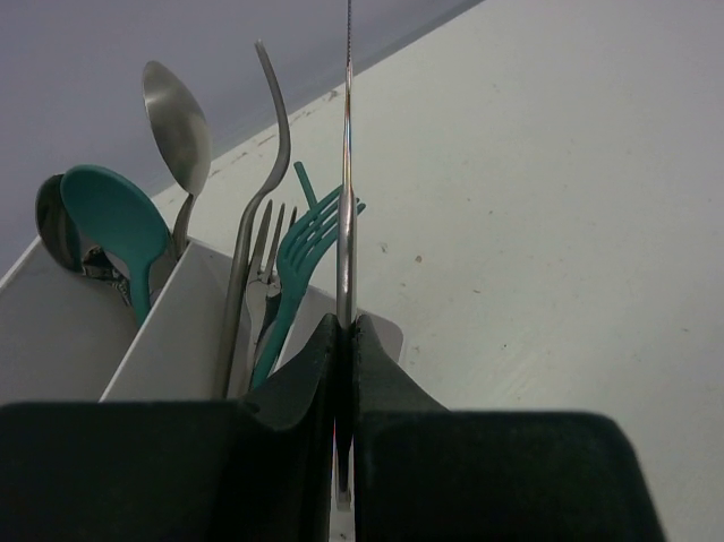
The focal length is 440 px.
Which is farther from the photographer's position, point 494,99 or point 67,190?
point 494,99

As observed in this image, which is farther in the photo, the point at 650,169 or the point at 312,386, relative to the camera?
the point at 650,169

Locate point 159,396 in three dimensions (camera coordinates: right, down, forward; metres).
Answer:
(-0.085, 0.053, 0.185)

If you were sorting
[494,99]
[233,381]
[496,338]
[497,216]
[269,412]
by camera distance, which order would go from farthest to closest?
[494,99]
[497,216]
[496,338]
[233,381]
[269,412]

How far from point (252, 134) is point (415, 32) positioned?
0.769 ft

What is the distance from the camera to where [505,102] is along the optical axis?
16.16 inches

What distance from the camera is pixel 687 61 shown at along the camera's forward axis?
0.422 meters

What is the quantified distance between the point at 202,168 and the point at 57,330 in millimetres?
92

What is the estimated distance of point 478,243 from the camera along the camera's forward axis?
32.1 cm

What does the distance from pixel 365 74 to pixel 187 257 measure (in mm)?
339

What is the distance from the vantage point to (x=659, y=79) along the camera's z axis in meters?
0.411

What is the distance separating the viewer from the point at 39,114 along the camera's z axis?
0.323 metres

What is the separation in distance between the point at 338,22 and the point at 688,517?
0.483 m

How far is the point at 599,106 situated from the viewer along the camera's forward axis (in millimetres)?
396

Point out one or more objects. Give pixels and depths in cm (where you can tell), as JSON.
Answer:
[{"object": "silver metal spoon", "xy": [176, 118], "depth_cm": 16.9}, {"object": "slim silver metal knife", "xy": [346, 191]}, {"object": "silver metal fork", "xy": [264, 242]}, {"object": "white plastic three-compartment organiser", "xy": [170, 327], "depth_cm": 18.5}, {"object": "teal plastic fork", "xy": [312, 242], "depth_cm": 17.8}, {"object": "teal plastic spoon", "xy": [108, 214], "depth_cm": 17.1}]

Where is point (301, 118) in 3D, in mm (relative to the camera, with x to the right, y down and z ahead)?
(-57, -146, 422)

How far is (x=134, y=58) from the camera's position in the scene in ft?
1.126

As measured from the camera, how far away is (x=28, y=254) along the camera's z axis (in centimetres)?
17.1
